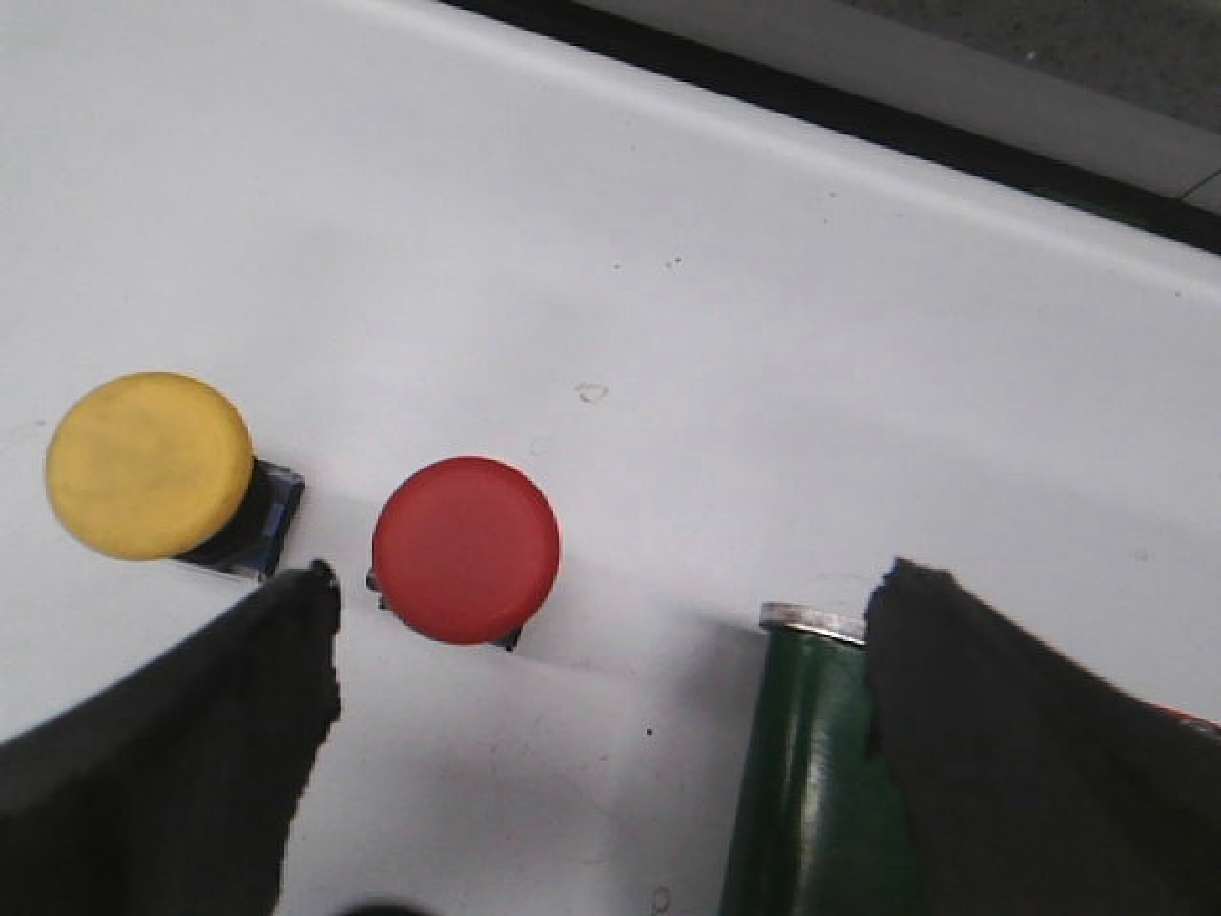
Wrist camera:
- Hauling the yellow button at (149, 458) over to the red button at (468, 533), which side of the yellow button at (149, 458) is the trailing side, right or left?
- Left
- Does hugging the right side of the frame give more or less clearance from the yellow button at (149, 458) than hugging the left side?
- More
